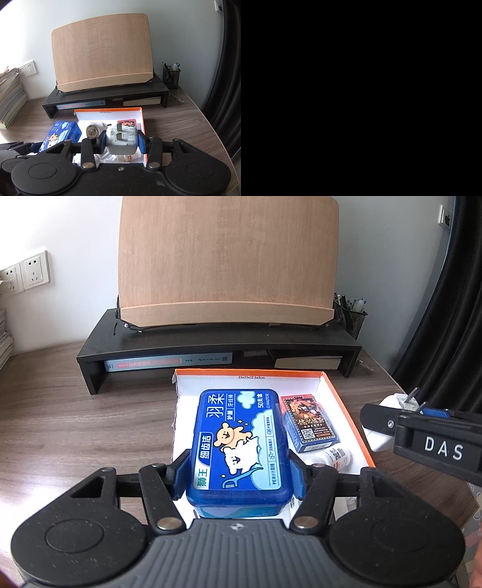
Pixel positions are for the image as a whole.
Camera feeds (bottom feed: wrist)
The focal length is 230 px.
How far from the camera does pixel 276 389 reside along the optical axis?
35.5 cm

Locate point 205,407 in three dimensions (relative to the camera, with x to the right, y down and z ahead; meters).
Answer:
(-0.023, 0.010, 0.152)

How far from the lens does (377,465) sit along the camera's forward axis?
28.1 cm

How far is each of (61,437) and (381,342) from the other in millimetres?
906

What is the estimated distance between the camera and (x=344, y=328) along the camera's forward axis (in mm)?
537

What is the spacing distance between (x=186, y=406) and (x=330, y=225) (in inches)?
16.39

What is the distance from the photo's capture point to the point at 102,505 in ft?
0.196

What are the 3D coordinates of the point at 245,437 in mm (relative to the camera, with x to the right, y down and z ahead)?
(2, 27, 135)

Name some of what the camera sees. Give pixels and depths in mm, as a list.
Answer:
- small white bottle [336, 456]: 249 mm
- orange-rimmed white cardboard box [337, 420]: 307 mm
- card pack [311, 424]: 302 mm
- blue floss-pick box [240, 443]: 132 mm

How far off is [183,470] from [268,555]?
7.5 centimetres

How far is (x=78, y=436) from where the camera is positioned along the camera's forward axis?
26.6 centimetres

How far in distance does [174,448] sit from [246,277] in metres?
0.288

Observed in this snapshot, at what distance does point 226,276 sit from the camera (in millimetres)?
345

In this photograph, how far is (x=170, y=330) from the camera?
1.157 ft

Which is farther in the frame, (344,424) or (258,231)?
(258,231)

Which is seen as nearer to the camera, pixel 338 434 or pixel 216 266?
pixel 338 434

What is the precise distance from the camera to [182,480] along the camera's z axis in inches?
4.27

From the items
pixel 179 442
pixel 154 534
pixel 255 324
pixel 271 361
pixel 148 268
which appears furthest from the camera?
pixel 271 361
